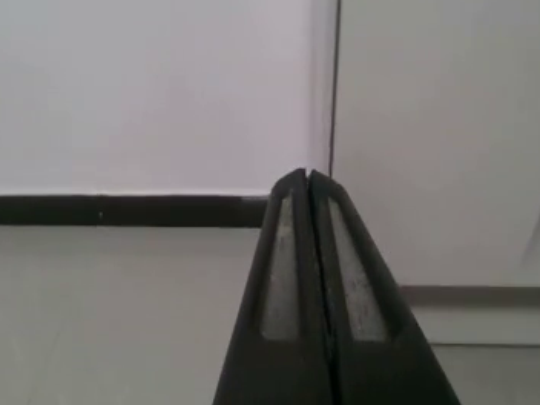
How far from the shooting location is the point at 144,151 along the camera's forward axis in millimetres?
714

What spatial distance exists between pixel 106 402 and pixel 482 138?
0.498 m

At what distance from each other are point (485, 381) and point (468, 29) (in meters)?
0.424

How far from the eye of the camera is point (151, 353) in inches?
24.72

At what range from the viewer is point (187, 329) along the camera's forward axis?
0.655 meters

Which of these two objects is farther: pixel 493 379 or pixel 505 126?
pixel 493 379

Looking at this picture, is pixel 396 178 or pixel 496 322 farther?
pixel 496 322

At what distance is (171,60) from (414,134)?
343 mm

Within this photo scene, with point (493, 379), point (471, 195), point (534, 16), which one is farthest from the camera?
point (493, 379)

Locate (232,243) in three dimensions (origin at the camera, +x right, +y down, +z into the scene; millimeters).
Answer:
(-57, 62, 759)

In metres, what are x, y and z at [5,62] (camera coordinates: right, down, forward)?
(-0.344, -0.182, 0.646)

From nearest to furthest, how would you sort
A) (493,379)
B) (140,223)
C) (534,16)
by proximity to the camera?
1. (534,16)
2. (493,379)
3. (140,223)

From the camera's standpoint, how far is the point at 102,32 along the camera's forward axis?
622 millimetres

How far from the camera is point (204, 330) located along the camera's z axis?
653 millimetres

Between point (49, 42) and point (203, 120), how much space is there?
215 mm

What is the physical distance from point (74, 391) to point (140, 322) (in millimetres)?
115

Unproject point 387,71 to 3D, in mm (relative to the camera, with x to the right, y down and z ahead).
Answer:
(95, -106, 406)

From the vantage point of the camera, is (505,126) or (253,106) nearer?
(505,126)

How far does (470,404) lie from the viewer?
0.577 metres

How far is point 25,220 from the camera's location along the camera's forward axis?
77.9 centimetres

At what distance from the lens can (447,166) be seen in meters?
0.462

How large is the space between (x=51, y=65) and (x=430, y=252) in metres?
0.522

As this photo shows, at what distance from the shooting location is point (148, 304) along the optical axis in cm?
68.2
